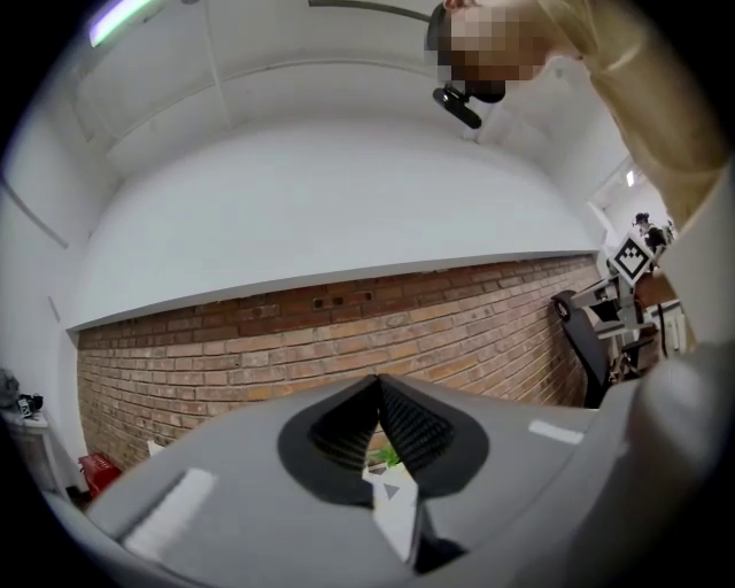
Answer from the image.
By my estimate, pixel (465,333) is 26.1 inches from the camera.
By my estimate, pixel (238,172) is 27.3 inches from the camera.
By my estimate, pixel (273,168) is 28.3 inches from the camera.
By my estimate, pixel (234,338) is 21.8 inches from the camera.
By my estimate, pixel (380,236) is 24.0 inches from the camera.
By my estimate, pixel (424,263) is 24.4 inches from the camera.
The estimated depth of pixel (278,302) from the camera is 24.7 inches.
